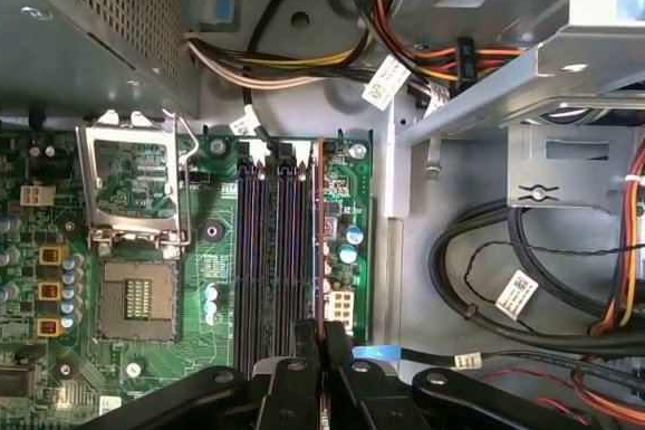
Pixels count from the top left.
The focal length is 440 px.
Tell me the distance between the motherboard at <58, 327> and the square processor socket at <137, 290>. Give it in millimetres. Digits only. 44
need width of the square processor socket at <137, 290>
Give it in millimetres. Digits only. 40
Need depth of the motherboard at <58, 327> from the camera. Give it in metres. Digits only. 0.224
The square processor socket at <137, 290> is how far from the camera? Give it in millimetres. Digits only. 228
